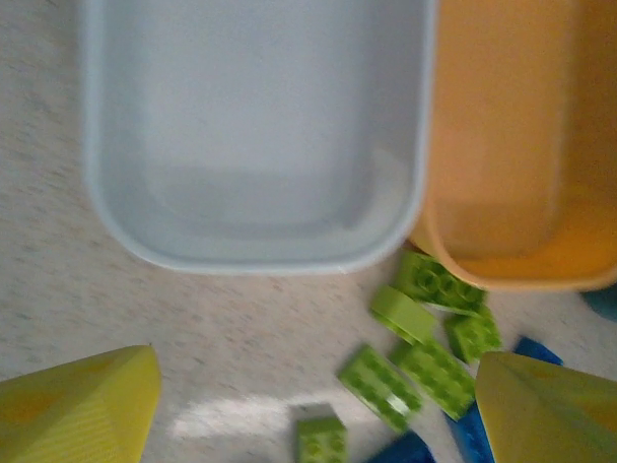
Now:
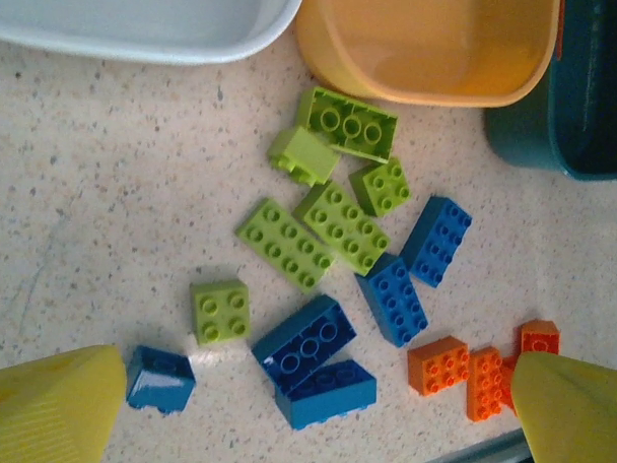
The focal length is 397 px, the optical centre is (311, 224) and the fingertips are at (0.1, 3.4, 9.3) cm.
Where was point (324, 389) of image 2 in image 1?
out of view
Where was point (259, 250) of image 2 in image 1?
[357, 392]
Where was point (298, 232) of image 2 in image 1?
[394, 377]
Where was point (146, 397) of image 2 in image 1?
out of view
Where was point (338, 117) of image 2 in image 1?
[436, 278]
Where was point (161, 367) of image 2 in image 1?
out of view
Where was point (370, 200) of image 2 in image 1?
[462, 350]
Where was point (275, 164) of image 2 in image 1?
[377, 317]
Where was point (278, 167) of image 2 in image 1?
[380, 321]
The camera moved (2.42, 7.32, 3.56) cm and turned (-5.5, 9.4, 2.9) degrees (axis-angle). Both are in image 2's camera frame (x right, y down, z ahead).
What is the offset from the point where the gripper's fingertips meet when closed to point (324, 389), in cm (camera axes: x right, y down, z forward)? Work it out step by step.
Same point in image 1: out of view, so can't triangulate
Estimated depth ≈ 26.1 cm
Right of the camera = (x - centre x) · depth / focal length = (324 - 311) · 26.1 / 397 = 0.9 cm
Down from the camera = (y - centre y) · depth / focal length = (389 - 224) · 26.1 / 397 = 10.8 cm
Offset = (right, down, depth) - fingertips = (0.9, 10.8, 26.1) - (0.1, 3.4, 9.3) = (0.8, 7.4, 16.8) cm
Between the fingers? no
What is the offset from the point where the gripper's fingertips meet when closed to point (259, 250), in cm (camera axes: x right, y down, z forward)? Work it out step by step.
Same point in image 1: (357, 392)
Lens distortion: small
Without the rotation = (357, 392) rotated by (5.5, -9.4, -2.9) degrees = (298, 347)
Parallax in y = 347 - 250 = 97 px
Pixels from centre = 347 - 224 = 123 px
Depth = (focal length · move down - pixels from centre · move ahead) / parallax = (397 · 7.32 - 123 · 3.56) / 97 = (2906.04 - 437.88) / 97 = 2468.16 / 97 = 25.4 cm
Right of the camera = (x - centre x) · depth / focal length = (259 - 311) · 25.4 / 397 = -3.3 cm
Down from the camera = (y - centre y) · depth / focal length = (250 - 224) · 25.4 / 397 = 1.7 cm
Offset = (right, down, depth) - fingertips = (-3.3, 1.7, 25.4) - (0.1, 3.4, 9.3) = (-3.4, -1.7, 16.1) cm
Between the fingers? no
